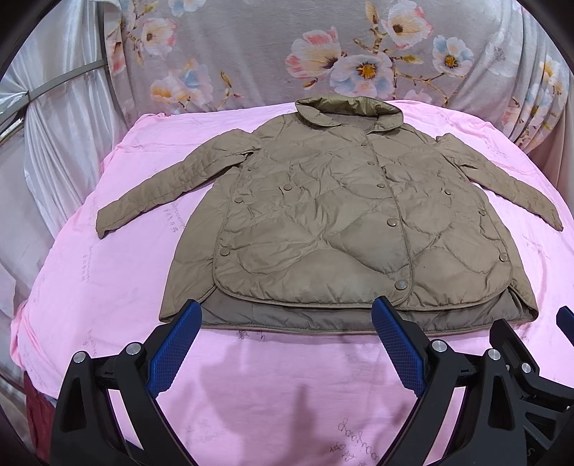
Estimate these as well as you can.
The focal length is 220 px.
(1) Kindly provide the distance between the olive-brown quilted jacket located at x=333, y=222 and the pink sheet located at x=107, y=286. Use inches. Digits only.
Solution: 14.6
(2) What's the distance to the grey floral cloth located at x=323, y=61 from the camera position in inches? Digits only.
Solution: 20.6
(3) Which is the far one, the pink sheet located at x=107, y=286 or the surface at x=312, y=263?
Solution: pink sheet located at x=107, y=286
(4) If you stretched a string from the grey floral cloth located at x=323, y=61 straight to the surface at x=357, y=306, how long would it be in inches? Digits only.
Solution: 27.9
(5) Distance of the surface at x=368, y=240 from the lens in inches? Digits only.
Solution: 9.5
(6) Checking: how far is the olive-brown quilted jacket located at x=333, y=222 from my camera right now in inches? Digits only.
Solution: 10.7
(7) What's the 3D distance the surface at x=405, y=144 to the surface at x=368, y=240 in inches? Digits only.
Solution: 13.4
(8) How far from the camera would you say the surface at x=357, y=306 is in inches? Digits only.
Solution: 7.6
